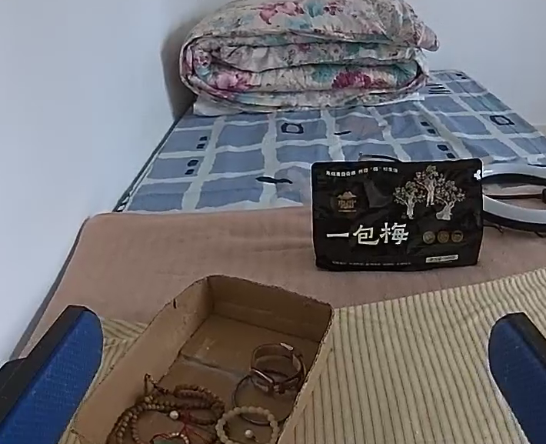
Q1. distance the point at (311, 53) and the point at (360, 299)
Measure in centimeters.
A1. Approximately 89.2 cm.

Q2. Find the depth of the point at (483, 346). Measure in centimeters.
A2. Approximately 50.0 cm.

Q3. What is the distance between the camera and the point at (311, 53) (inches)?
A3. Approximately 50.5 in.

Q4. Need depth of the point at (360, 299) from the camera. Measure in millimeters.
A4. Approximately 603 mm.

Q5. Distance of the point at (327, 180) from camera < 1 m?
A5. Yes.

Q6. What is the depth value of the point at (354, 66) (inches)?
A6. Approximately 52.3 in.

